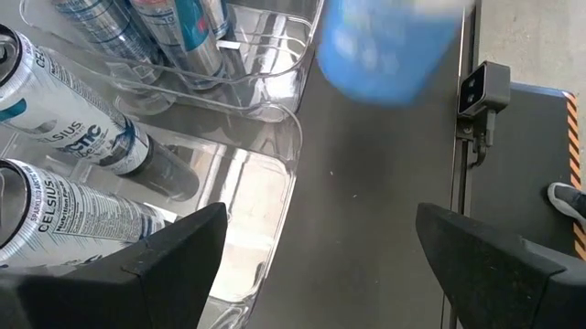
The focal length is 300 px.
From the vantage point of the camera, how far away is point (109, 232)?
0.213 metres

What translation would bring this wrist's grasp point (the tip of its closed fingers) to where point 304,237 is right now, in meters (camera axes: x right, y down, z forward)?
(-0.001, 0.050, 0.188)

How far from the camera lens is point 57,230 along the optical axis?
0.166 metres

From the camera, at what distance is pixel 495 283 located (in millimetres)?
70

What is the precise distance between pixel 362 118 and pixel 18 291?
1.054ft

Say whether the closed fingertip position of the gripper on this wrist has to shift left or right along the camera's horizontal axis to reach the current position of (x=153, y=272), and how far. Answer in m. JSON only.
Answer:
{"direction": "left", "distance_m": 0.041}

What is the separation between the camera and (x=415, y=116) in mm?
330

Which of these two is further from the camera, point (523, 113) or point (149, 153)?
point (523, 113)

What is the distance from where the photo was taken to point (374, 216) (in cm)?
30.2

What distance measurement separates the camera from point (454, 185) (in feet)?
1.014

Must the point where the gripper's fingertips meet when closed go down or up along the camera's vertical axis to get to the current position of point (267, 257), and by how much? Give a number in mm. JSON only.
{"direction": "down", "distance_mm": 69}

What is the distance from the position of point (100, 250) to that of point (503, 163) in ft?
4.228

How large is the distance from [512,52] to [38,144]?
5.118ft

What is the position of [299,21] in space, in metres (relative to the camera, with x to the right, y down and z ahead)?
(0.006, -0.183, 0.370)

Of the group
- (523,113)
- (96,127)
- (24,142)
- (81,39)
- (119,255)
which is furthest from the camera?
(523,113)

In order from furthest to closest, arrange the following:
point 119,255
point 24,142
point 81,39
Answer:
point 24,142 > point 81,39 > point 119,255

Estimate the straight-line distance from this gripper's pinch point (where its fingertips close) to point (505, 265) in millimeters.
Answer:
57

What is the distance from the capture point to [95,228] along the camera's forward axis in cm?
19.7

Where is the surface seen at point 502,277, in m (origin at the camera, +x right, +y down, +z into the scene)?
(0.048, 0.026, 0.069)

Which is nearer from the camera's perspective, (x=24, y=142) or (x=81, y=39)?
(x=81, y=39)

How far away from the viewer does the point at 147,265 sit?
63 millimetres

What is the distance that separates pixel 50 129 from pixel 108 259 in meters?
0.202

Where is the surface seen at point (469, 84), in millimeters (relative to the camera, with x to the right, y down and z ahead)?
(185, -89, 313)

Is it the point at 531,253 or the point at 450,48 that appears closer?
the point at 531,253

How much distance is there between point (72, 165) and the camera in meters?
0.323

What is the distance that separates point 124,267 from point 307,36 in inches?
14.05

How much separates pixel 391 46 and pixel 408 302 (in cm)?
28.4
